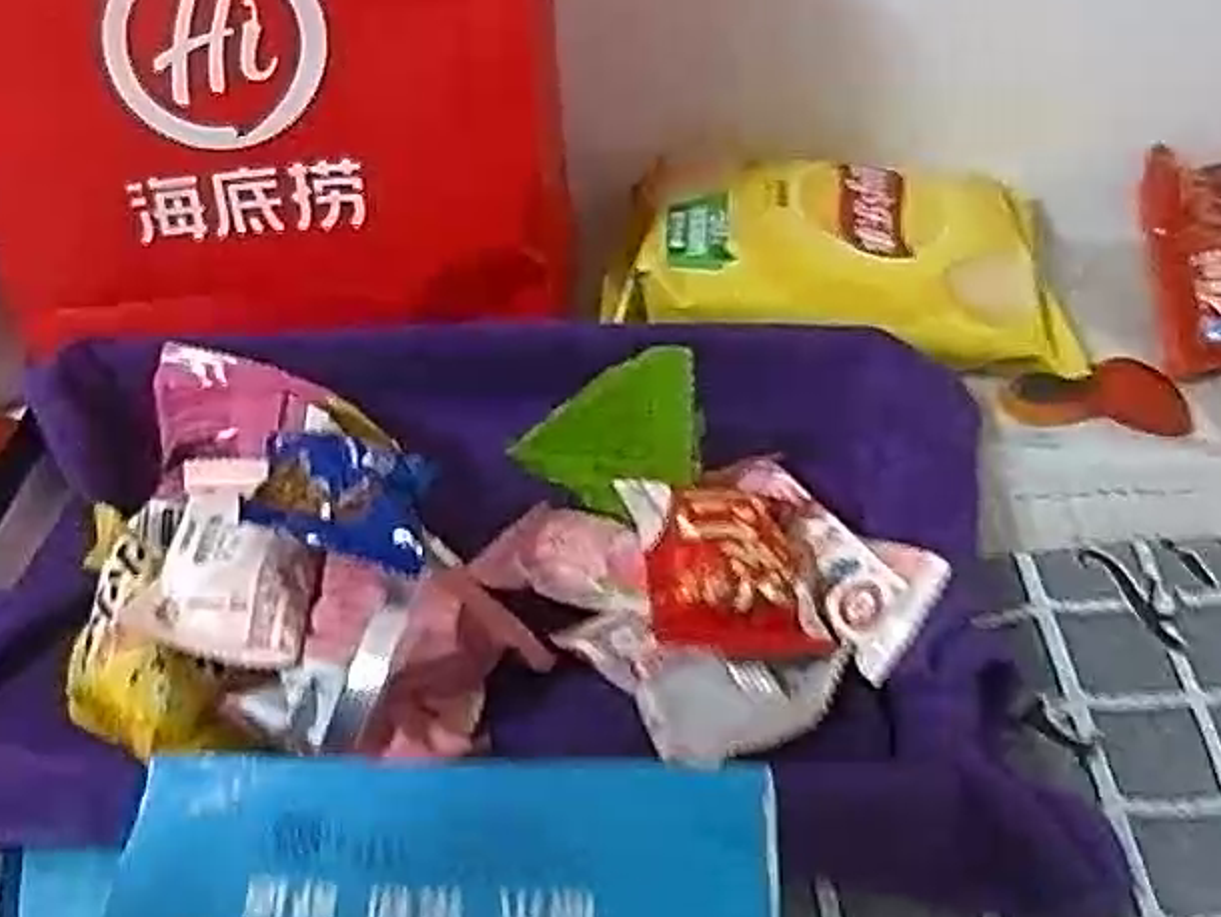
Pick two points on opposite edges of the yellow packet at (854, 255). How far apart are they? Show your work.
Real span ≈ 16.6 cm
Edge pixels: (639, 226), (1045, 282)
Span in the image = √((1045 - 639)² + (282 - 226)²) = 410 px
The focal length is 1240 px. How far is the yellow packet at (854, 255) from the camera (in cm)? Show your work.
Depth = focal length × real span / span in the image = 1240 × 16.6 / 410 = 50.2 cm
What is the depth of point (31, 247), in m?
0.420
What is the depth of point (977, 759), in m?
0.309
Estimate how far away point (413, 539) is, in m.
0.330
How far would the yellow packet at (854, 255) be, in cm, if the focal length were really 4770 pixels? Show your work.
Depth = focal length × real span / span in the image = 4770 × 16.6 / 410 = 193.1 cm
